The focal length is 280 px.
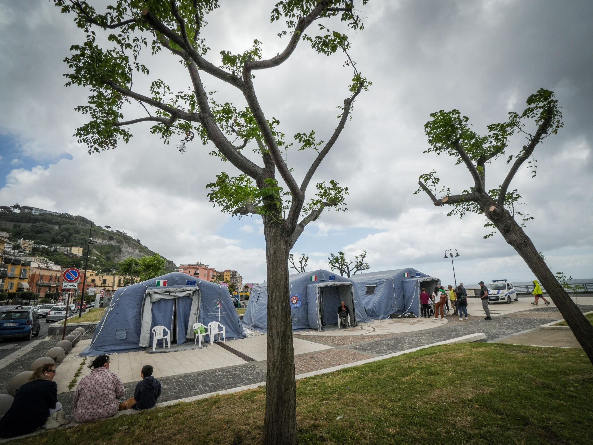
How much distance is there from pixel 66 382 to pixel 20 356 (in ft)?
18.8

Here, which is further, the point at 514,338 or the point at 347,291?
the point at 347,291

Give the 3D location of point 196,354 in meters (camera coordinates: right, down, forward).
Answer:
(-3.28, 4.38, 9.42)

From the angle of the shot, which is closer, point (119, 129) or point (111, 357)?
point (119, 129)

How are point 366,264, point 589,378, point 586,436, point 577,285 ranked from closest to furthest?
point 586,436 → point 589,378 → point 577,285 → point 366,264

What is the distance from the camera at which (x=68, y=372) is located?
780 centimetres

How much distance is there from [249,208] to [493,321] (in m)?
14.2

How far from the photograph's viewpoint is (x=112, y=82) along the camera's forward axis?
15.4 ft

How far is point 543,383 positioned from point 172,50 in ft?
26.3

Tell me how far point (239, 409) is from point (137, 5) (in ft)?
18.4

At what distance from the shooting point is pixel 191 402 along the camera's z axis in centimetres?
500

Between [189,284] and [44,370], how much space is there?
25.1 ft

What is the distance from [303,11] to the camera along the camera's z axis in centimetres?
363

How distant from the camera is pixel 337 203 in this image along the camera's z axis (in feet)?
16.7

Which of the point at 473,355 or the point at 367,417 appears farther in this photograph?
the point at 473,355

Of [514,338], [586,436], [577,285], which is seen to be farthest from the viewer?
[514,338]

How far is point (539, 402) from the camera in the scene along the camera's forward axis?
394 centimetres

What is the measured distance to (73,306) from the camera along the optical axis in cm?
4139

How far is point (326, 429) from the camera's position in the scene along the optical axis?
3.62 metres

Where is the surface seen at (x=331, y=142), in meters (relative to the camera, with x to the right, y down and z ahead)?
(0.52, -1.16, 4.09)

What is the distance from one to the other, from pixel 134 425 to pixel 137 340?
7.68 metres

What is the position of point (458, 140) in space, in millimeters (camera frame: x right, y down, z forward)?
(3654, -1845, 6159)

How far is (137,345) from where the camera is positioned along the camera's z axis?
10.7m
